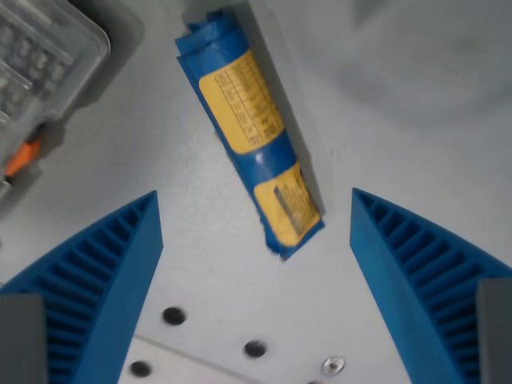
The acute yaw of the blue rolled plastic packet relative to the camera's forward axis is 23 deg.
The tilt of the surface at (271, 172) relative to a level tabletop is 3 deg.
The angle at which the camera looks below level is 65 deg.
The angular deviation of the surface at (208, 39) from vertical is 71 deg.
